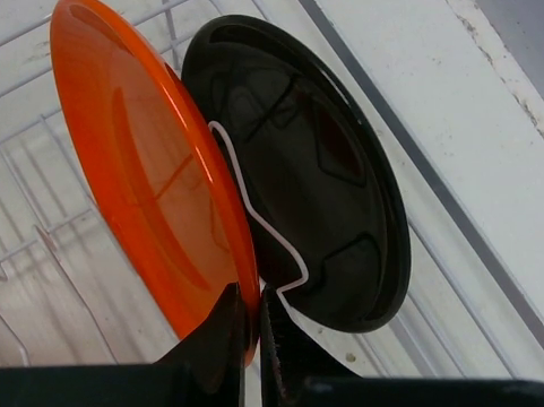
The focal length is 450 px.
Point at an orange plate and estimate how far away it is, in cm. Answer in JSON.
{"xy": [153, 164], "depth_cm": 18.7}
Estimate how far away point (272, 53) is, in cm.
15.6
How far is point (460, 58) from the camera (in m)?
0.302
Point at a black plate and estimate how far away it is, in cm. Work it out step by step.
Location: (319, 179)
Opposite edges: (236, 16), (382, 324)
Span in the image = sqrt((382 - 236)^2 + (324 - 16)^2) = 341 px
Real span ≈ 13.2 cm
Distance = focal length * real span / span in the image = 450 * 13.2 / 341 = 17.4 cm
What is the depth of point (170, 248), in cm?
20.9
